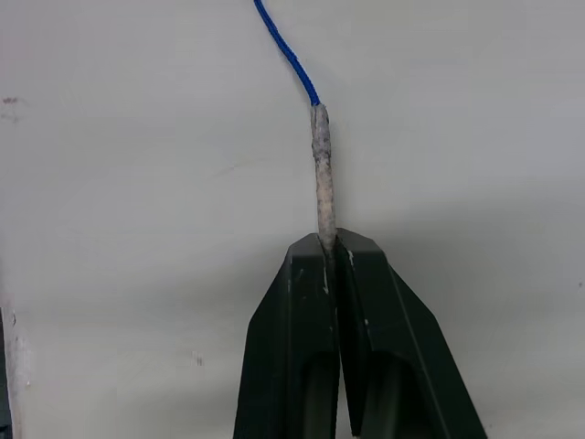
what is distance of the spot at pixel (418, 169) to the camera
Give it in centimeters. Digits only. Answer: 10.3
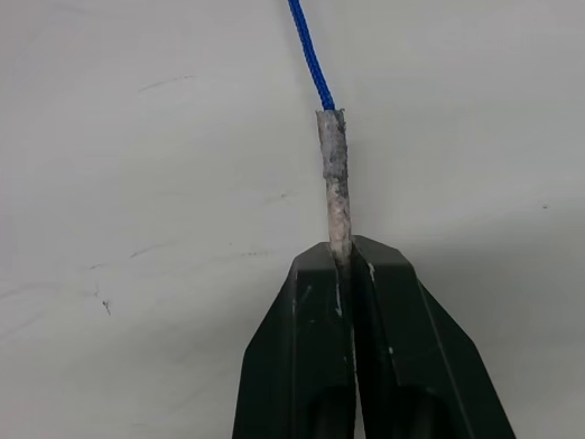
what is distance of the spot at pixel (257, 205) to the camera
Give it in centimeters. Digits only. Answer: 10.3
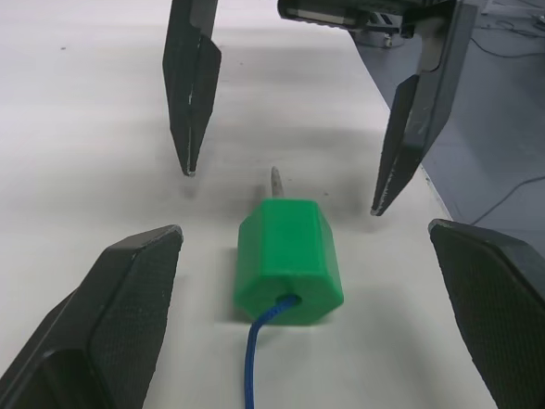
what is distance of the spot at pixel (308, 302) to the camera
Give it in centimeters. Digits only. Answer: 10.4
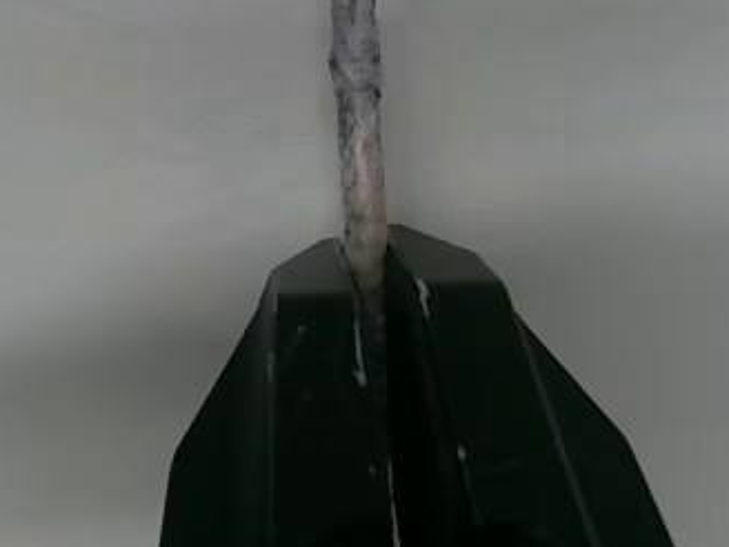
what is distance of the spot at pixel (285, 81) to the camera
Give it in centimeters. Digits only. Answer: 9.9
